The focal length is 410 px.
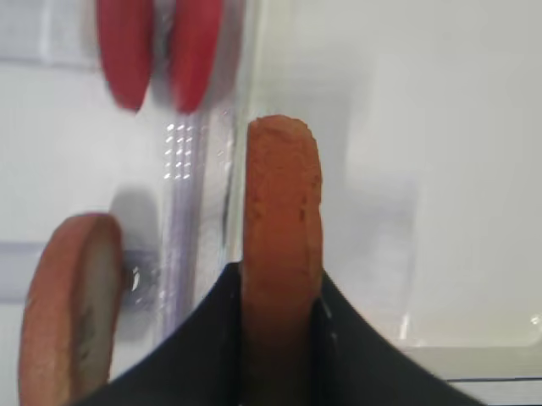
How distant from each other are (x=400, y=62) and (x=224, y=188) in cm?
13.2

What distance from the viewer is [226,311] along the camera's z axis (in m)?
0.09

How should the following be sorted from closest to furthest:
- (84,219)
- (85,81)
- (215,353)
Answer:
(215,353)
(84,219)
(85,81)

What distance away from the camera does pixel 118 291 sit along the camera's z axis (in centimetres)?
23.8

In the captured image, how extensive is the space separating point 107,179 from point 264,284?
175 millimetres

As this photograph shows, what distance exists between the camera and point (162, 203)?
0.25m

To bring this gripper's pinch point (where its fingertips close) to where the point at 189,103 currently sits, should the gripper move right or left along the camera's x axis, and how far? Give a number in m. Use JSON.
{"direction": "left", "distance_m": 0.036}

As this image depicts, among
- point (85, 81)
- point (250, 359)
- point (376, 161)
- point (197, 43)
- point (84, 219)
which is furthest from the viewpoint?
point (376, 161)

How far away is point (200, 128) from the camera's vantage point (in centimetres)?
24.4

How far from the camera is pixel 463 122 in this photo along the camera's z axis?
0.873ft

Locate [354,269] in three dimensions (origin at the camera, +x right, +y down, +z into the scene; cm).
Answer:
(5.4, 5.6, 27.2)

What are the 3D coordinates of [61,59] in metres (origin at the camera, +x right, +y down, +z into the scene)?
(-0.113, -0.067, 0.225)

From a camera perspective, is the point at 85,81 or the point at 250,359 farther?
the point at 85,81

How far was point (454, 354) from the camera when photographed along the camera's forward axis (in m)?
0.29

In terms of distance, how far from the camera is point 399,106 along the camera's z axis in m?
0.26

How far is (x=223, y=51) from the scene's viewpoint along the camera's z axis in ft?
0.79

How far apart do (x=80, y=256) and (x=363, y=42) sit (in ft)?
0.63

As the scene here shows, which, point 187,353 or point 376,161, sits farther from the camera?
point 376,161

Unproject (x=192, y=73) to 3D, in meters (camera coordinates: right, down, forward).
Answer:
(-0.032, -0.044, 0.166)

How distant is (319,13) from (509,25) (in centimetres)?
12.1

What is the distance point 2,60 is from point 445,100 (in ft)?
0.84

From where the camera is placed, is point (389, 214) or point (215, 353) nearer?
point (215, 353)

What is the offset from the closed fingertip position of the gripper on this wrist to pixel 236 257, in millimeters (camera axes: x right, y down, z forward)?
(-23, 18, 136)

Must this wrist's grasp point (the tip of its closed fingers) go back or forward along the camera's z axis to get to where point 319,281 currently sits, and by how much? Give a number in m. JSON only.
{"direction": "back", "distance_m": 0.022}

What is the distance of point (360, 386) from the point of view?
6.3 cm

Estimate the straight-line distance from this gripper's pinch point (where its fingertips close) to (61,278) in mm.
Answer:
92

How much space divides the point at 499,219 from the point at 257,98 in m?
0.18
